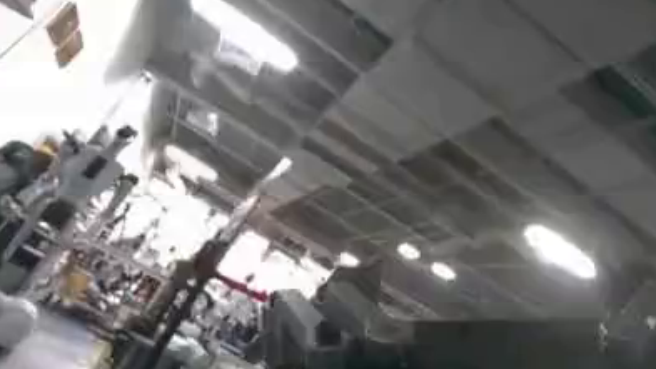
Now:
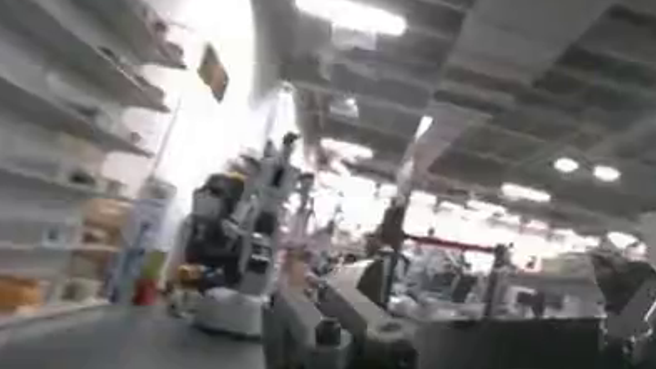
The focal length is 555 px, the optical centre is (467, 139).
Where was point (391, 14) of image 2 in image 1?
[286, 47]
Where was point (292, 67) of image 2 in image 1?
[162, 61]
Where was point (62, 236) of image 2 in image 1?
out of view
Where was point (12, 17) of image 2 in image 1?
out of view
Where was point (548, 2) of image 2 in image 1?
[437, 93]
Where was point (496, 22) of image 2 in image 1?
[384, 93]
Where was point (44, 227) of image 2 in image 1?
out of view
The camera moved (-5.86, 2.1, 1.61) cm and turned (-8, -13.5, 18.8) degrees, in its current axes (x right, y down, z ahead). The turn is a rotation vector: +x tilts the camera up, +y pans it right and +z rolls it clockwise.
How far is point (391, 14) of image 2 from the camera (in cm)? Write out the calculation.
In image 1: (286, 47)
Lens distortion: small
Corrected for the turn = (286, 47) rotated by (8, 13.5, -18.8) degrees = (386, 15)
Disparity in x = 386 - 391 = -5 px, too small to triangulate
Depth: about 595.6 cm
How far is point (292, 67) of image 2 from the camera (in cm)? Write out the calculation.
In image 1: (162, 61)
Lens distortion: small
Corrected for the turn = (162, 61) rotated by (8, 13.5, -18.8) degrees = (290, 68)
Disparity in x = 290 - 292 = -2 px, too small to triangulate
Depth: about 828.7 cm
